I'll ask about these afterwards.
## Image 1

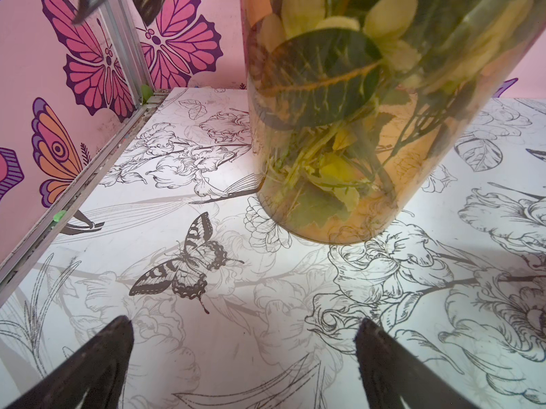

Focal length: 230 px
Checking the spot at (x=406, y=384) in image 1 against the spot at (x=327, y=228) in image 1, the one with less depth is the spot at (x=406, y=384) in image 1.
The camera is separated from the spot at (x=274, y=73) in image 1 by twelve centimetres.
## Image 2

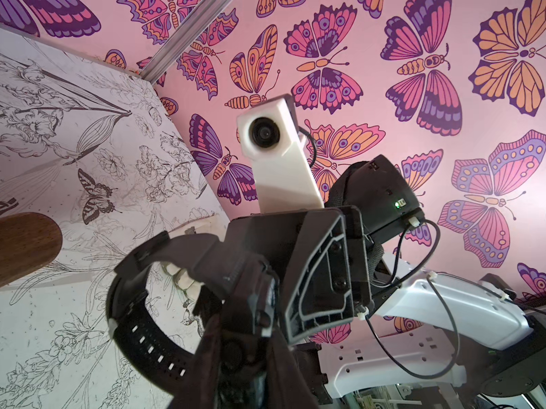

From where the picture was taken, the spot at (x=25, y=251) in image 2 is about seventeen centimetres away.
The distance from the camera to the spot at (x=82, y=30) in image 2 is forty-three centimetres.
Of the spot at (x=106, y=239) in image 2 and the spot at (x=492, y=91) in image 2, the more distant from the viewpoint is the spot at (x=492, y=91) in image 2.
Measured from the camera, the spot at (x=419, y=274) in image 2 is thirty-two centimetres away.
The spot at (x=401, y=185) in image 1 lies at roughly sixteen centimetres from the camera.
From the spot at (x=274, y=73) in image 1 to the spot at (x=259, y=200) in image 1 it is thirteen centimetres.
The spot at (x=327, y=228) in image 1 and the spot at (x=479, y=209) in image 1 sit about fifteen centimetres from each other.
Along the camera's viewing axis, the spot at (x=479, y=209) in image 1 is twenty-four centimetres out.
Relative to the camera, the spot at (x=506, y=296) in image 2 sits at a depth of thirty-six centimetres.
